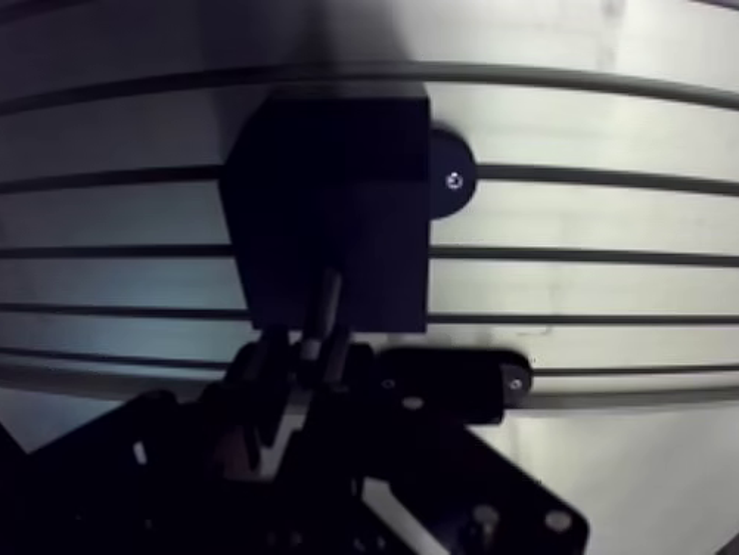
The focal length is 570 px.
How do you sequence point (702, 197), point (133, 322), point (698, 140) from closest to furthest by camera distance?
1. point (698, 140)
2. point (702, 197)
3. point (133, 322)

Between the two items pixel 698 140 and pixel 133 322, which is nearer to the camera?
pixel 698 140

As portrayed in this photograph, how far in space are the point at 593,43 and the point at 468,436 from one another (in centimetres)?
18.0

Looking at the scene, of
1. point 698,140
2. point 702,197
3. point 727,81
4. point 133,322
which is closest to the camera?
point 727,81

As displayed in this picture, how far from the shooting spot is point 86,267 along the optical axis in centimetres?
32.1

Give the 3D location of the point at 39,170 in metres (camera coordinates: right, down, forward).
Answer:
(-0.185, -0.060, 0.273)

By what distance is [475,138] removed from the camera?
0.816ft

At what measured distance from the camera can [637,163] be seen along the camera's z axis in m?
0.247

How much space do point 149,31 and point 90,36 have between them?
31mm

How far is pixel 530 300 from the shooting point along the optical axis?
314 mm

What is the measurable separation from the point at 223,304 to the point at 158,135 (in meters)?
0.115

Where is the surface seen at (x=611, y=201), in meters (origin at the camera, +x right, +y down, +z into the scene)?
(0.121, -0.039, 0.264)

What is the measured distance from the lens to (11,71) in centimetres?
23.2

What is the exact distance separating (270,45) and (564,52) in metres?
0.125

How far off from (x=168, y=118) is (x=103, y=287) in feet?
0.442

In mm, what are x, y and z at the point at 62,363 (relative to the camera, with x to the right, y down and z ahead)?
(-241, 65, 391)

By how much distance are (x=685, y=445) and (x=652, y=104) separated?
299 millimetres

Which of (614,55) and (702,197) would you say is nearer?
(614,55)

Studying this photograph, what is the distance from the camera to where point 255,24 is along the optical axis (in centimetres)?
21.9

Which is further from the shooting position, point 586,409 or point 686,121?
point 586,409

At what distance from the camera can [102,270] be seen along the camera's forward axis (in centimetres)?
32.1

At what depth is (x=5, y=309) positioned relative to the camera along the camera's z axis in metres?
0.357

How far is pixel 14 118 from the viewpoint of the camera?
250mm
